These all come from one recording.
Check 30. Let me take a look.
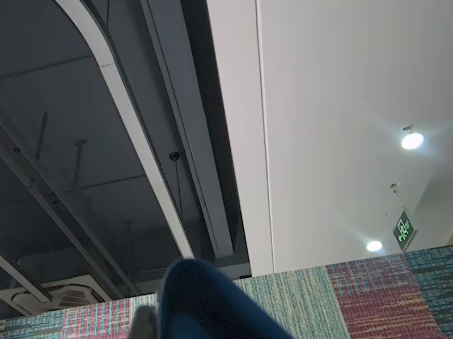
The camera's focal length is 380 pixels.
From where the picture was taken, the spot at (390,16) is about 1.8 m away.
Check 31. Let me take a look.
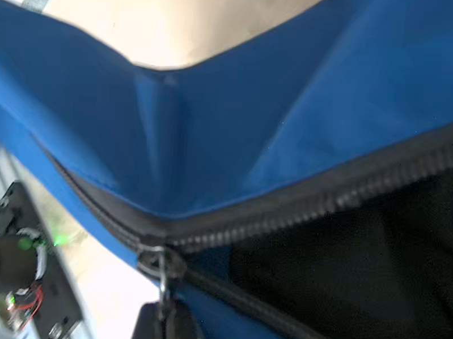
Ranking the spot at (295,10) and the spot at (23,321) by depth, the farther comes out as the spot at (23,321).
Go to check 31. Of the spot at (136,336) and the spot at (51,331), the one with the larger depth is the spot at (51,331).
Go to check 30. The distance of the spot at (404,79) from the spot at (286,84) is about 0.6 m.
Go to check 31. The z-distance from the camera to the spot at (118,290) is 0.4 m.
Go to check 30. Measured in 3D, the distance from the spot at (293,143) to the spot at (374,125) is 0.5 m.
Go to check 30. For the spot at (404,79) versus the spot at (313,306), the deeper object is the spot at (404,79).
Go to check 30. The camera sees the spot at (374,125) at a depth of 2.4 m.
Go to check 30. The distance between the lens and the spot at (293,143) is 2.4 m.
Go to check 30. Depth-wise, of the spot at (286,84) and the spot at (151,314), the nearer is the spot at (151,314).
